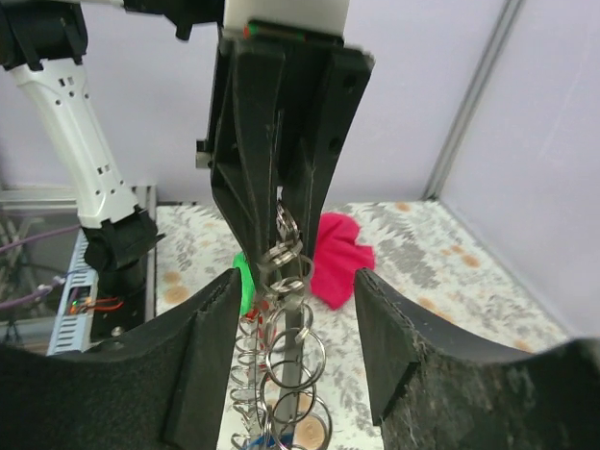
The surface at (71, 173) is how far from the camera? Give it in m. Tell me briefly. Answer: 0.454 meters.
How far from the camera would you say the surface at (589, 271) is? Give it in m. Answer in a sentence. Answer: The depth is 0.669 meters.
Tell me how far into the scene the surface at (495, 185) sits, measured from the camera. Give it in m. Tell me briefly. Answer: 0.861 meters.
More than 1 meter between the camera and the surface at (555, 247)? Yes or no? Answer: No.
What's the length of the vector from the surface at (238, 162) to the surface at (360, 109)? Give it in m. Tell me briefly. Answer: Just about 0.697 meters.
